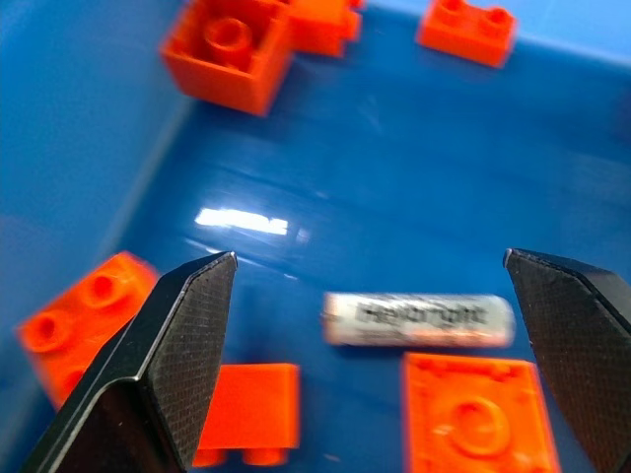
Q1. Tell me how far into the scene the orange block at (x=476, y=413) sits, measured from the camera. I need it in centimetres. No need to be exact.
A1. 10 cm

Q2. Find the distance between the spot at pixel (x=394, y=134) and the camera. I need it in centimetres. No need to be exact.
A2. 15 cm

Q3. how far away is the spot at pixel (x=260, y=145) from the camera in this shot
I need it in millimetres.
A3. 150 mm

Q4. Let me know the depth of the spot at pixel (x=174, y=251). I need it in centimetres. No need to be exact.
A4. 13 cm

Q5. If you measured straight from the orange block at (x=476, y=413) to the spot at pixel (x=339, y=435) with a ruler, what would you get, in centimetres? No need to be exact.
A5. 4 cm

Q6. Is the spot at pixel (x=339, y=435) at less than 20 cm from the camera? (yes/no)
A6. Yes

